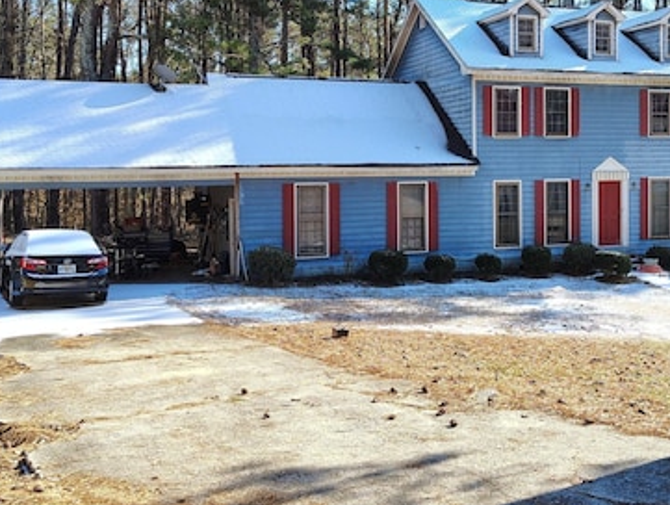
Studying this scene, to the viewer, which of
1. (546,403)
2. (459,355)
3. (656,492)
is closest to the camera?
(656,492)

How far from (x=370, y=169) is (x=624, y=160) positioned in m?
7.32

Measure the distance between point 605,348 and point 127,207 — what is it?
3416 cm

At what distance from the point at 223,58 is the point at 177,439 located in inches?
853

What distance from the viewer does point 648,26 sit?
72.0 feet

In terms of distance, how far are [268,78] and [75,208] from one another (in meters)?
16.8

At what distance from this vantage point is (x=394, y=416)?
6441 millimetres

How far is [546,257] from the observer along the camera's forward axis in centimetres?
1985

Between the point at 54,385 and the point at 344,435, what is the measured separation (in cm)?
338

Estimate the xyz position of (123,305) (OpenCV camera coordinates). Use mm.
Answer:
(-3546, 864, 14347)

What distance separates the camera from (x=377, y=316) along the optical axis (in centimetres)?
1386

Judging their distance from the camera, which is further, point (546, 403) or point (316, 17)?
point (316, 17)

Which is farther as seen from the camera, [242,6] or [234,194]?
[242,6]

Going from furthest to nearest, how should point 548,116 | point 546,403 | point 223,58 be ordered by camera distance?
point 223,58
point 548,116
point 546,403

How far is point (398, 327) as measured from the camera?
1257 cm

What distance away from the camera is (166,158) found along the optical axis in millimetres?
17370

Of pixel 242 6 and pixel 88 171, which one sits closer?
pixel 88 171

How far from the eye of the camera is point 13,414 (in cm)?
688

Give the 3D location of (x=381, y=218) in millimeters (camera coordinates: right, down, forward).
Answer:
(1126, -833, 19540)

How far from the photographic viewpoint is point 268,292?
54.7 feet

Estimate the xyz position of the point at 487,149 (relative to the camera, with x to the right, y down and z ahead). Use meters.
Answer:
(3.84, -2.60, 20.14)

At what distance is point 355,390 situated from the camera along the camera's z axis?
7.50 metres

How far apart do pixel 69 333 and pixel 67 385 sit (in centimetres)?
359
